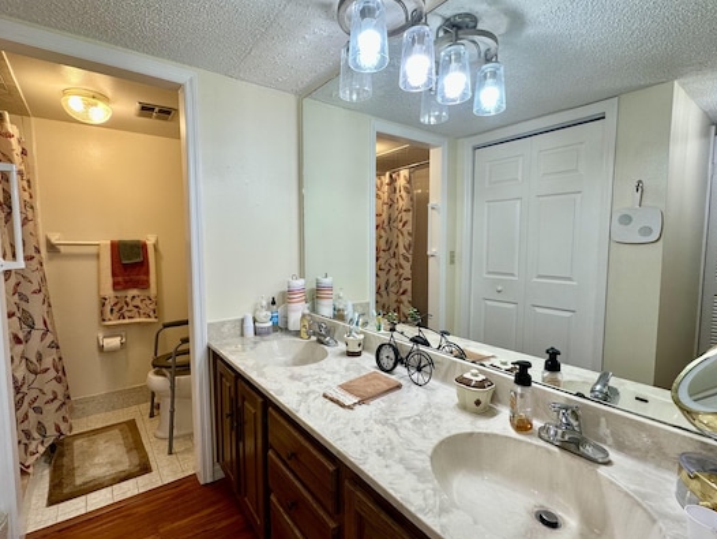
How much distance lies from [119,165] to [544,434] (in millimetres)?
3138

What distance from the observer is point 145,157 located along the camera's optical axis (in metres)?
2.68

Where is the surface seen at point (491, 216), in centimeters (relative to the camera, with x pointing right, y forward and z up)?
(47, 123, 19)

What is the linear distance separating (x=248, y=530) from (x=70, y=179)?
103 inches

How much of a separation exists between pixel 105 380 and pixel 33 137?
1834 mm

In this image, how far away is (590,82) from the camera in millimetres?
1016

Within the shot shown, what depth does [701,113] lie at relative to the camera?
86 cm

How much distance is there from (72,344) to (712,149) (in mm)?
3493

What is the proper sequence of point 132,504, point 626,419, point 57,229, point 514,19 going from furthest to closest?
point 57,229, point 132,504, point 514,19, point 626,419

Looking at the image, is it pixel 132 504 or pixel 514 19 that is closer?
pixel 514 19

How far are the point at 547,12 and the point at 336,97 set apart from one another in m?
1.07

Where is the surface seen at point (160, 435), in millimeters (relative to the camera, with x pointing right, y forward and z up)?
(-1348, 2227, -1126)

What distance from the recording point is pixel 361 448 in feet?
2.79

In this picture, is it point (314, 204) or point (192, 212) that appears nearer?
point (192, 212)

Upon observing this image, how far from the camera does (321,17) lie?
1.32 meters

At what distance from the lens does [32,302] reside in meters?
1.97

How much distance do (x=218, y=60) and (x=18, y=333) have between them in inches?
73.4

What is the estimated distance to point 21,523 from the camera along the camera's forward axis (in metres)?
1.40

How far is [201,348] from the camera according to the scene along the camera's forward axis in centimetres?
176

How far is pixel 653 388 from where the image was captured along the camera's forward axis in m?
0.90

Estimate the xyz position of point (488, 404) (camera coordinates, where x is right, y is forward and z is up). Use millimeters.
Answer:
(396, 1061, -415)

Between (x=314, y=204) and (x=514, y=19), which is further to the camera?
(x=314, y=204)

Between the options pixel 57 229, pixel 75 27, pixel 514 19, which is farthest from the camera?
pixel 57 229
